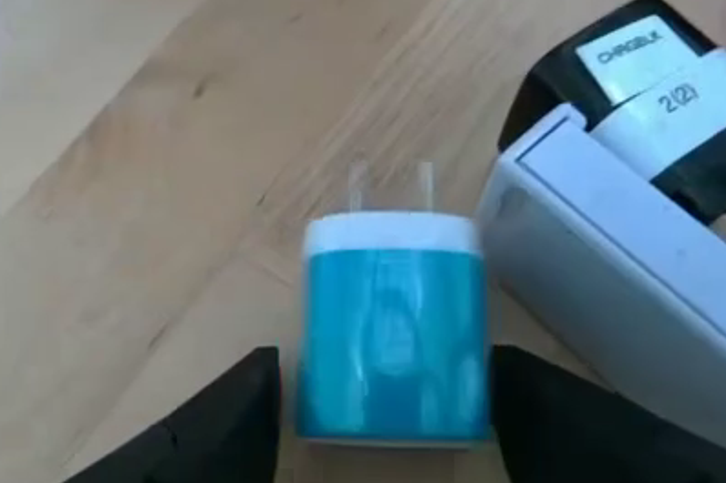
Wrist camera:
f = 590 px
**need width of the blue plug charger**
It measures about 2.8 centimeters.

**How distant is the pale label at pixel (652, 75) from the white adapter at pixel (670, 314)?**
Just about 4.0 centimeters.

